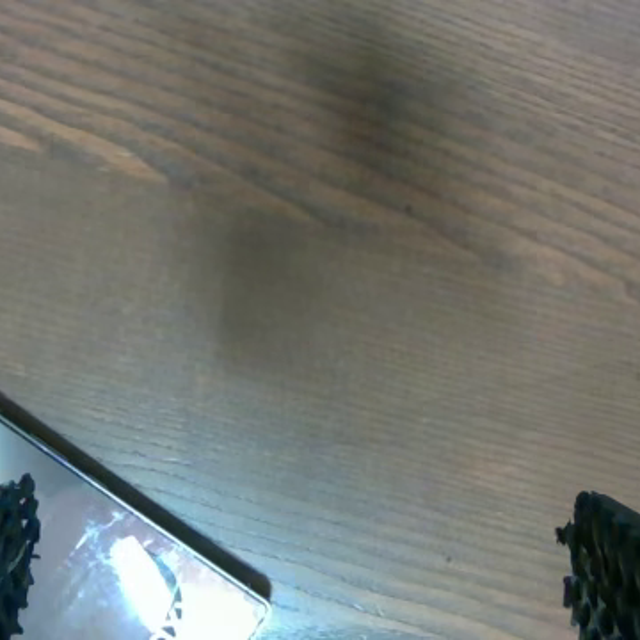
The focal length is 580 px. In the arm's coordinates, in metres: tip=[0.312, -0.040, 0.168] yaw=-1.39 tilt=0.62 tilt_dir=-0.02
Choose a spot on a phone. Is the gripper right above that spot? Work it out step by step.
Phone: pixel (125, 585)
Spot straight below the gripper: (258, 448)
Error right in the picture ≈ -0.056 m
Error up in the picture ≈ -0.058 m
Picture right, in the arm's axes = (cos(yaw), sin(yaw)) = (cos(-1.39), sin(-1.39)) = (0.180, -0.984)
Picture up, in the arm's axes = (-sin(yaw), cos(yaw)) = (0.984, 0.180)
Move = error right × picture right + error up × picture up = -0.056 × (0.180, -0.984) + (-0.058) × (0.984, 0.180) = (-0.067, 0.045) m
Target = tip + move = (0.312, -0.040) + (-0.067, 0.045) = (0.245, 0.005) m
Length of the move = √((-0.067)² + 0.045²) = 0.081 m
Lined up (within 0.02 m)? 0.081 ≥ 0.02, so no
